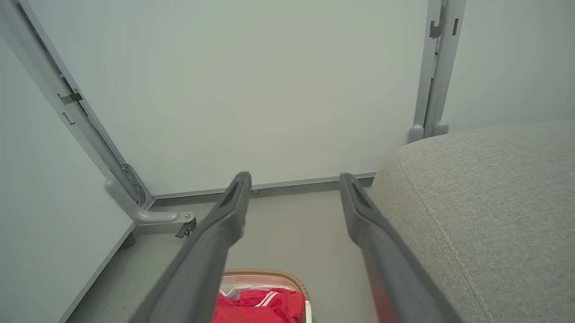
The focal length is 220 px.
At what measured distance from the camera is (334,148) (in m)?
0.693

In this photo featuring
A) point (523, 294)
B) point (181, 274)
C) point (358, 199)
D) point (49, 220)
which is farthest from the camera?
point (49, 220)

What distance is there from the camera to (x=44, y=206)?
0.486 meters

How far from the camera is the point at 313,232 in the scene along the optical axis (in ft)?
2.208

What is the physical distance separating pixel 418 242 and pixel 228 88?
1.833 ft

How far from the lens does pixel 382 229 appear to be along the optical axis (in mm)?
75

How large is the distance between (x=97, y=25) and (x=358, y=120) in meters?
0.728

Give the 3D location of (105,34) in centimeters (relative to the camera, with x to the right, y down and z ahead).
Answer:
(-46.4, -32.3, 53.6)

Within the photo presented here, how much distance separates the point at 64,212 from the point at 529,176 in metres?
0.898

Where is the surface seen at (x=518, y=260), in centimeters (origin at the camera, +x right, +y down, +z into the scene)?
(20.9, 9.1, 18.8)

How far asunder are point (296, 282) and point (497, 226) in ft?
1.033

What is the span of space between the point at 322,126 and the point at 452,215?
445mm

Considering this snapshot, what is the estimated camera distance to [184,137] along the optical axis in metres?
0.699

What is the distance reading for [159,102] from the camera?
63.8cm

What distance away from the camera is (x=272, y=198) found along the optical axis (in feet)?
2.739

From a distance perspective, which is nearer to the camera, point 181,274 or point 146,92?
point 181,274

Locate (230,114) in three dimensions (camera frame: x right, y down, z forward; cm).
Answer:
(-16.7, -13.6, 65.0)

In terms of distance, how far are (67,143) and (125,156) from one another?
20.5 cm

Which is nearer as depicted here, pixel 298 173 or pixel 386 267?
pixel 386 267

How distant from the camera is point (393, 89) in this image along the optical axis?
1.923 feet

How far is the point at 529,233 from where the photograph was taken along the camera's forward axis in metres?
0.199

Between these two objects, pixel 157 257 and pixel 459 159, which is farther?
pixel 157 257

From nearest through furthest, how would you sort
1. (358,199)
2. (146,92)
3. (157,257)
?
(358,199) → (146,92) → (157,257)
